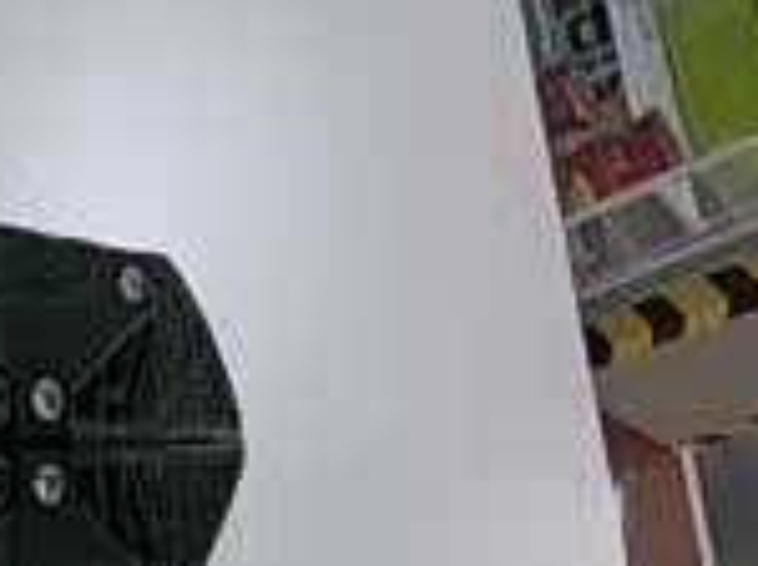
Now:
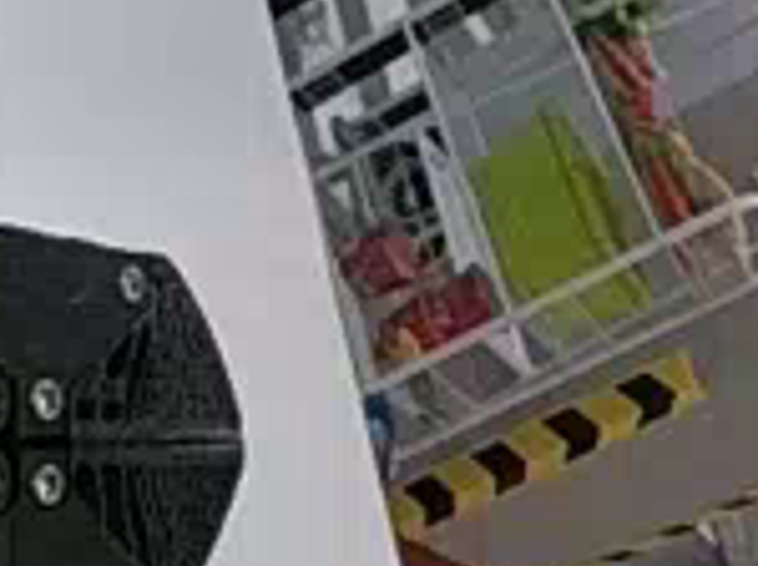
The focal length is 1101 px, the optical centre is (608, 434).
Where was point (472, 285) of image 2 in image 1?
[650, 131]
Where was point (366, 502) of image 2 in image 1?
[576, 365]
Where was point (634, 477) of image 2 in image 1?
out of view
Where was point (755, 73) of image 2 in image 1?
out of view
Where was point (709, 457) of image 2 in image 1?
out of view
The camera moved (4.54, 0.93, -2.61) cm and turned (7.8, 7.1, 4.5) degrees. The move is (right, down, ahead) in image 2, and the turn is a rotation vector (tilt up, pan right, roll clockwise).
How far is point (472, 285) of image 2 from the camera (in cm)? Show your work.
Same point in image 1: (650, 131)
Lens distortion: small
Without the rotation = (650, 131) rotated by (-7.8, -7.1, -4.5) degrees = (496, 289)
Shift in x = 496 − 472 = 24 px
Pixels from centre = 496 − 608 = -112 px
Depth = (focal length × move right − pixels from centre × move ahead) / shift = (1101 × 4.54 − (-112) × (-2.61)) / 24 = (4998.54 − 292.32) / 24 = 4706.22 / 24 = 196.1 cm
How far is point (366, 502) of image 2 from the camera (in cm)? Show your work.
Same point in image 1: (576, 365)
Lens distortion: small
Without the rotation = (576, 365) rotated by (-7.8, -7.1, -4.5) degrees = (439, 523)
Shift in x = 439 − 366 = 73 px
Pixels from centre = 439 − 608 = -169 px
Depth = (focal length × move right − pixels from centre × move ahead) / shift = (1101 × 4.54 − (-169) × (-2.61)) / 73 = (4998.54 − 441.09) / 73 = 4557.45 / 73 = 62.4 cm
